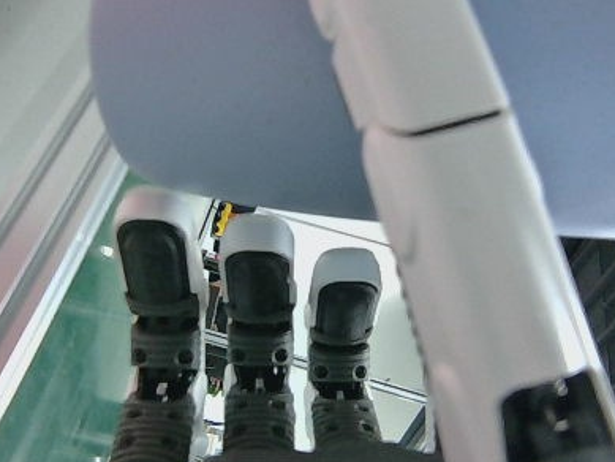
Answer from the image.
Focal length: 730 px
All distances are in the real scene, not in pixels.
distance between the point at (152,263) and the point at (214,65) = 61 millimeters
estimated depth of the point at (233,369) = 200 millimeters
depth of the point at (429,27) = 85 millimeters
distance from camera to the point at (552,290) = 79 millimeters
